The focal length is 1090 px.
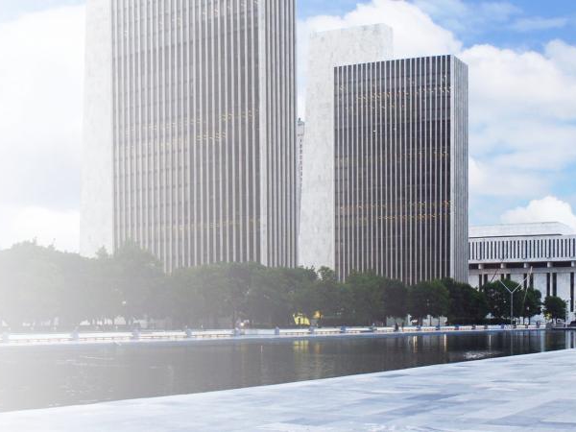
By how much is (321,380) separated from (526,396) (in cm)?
666

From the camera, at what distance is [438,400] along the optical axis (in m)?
25.6

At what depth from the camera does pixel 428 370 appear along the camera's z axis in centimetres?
3747

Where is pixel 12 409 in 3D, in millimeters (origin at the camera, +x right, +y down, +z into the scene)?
(-7684, 5391, 30566)

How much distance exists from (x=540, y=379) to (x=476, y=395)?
6.52m

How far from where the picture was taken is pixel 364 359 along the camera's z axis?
58877 millimetres

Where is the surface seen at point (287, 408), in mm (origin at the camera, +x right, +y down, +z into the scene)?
(-7, 4168, 23587)

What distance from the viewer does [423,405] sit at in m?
24.4

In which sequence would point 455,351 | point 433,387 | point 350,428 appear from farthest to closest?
point 455,351 → point 433,387 → point 350,428

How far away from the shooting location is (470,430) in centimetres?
1984

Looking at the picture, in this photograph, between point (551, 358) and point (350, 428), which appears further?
point (551, 358)

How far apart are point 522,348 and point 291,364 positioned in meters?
31.0

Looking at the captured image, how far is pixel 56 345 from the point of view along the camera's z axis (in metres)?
76.6

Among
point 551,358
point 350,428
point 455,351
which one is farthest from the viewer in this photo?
point 455,351

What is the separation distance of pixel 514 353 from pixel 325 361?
53.6 ft

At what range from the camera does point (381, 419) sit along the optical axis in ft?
71.7

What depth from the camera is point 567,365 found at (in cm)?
4160

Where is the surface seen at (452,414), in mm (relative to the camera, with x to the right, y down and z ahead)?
(3439, 4139, 22648)

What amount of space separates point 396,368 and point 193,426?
30.0 meters

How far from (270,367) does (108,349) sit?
25.5m

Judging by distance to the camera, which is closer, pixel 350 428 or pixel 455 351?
pixel 350 428

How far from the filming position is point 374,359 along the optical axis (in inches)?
2322
